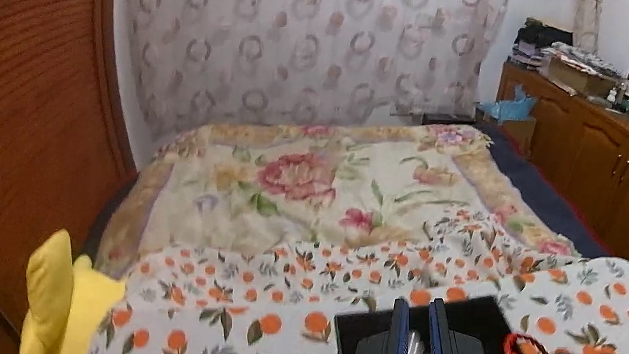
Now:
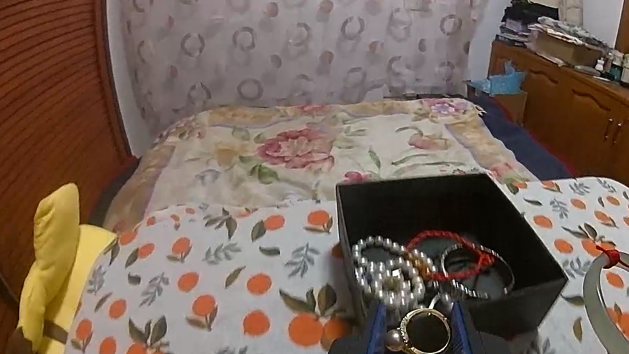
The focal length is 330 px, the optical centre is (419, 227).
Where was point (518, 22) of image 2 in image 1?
[532, 46]
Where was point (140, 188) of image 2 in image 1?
[136, 212]
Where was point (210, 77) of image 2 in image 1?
[214, 85]
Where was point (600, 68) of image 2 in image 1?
[612, 99]
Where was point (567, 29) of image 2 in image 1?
[581, 57]
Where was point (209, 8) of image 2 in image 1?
[216, 13]
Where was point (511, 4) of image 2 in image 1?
[525, 25]
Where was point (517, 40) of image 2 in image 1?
[529, 64]
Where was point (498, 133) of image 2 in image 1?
[505, 168]
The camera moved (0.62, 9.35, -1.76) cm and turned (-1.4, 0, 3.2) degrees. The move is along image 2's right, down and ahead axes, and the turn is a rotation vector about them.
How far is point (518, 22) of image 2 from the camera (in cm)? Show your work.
Same point in image 1: (532, 46)
Lens distortion: too large to triangulate
Estimated depth ≈ 181.3 cm
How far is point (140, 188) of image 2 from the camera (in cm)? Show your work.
Same point in image 1: (136, 212)
Lens distortion: too large to triangulate
Estimated depth ≈ 66.4 cm
